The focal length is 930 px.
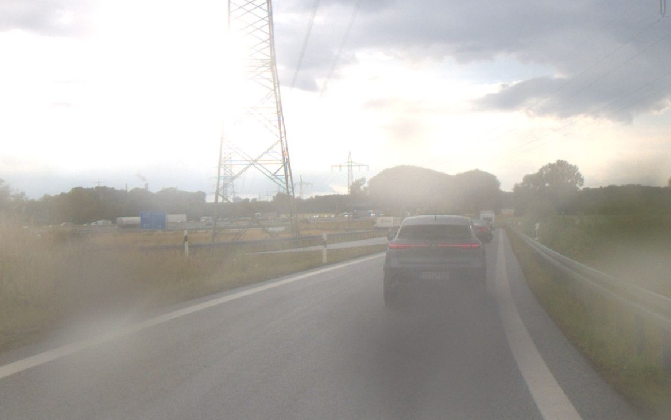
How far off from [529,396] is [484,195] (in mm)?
6852

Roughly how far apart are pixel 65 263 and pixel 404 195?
1015 cm

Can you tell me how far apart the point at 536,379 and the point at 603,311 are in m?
4.63

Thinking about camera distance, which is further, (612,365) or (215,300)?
(215,300)

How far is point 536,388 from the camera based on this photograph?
8.27 m

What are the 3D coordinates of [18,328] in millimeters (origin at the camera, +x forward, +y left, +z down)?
(13755, 4652, 1668)

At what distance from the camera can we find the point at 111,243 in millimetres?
26504

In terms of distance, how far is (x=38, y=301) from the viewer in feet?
61.5

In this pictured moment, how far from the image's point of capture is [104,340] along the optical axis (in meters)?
11.1

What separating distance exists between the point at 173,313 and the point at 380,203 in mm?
3694

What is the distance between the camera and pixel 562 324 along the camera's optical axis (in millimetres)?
13467

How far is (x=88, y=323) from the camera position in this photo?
44.1ft

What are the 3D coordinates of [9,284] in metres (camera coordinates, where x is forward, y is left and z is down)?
(18.68, 6.51, 1.41)

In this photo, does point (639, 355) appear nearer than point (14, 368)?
No

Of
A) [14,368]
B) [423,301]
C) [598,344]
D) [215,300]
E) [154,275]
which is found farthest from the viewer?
[154,275]

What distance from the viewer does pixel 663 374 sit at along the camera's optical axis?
8.61 meters

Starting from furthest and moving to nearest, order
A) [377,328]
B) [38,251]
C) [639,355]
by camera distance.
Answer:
[38,251], [377,328], [639,355]

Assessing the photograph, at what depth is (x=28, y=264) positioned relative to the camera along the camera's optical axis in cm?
2031

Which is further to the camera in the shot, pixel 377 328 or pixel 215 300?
pixel 215 300

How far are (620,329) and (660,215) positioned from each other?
534 inches

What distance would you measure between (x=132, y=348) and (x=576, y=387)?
509 cm

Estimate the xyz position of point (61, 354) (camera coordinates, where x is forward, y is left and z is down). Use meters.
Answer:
(10.09, 2.96, 1.48)

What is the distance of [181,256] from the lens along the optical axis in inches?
1153
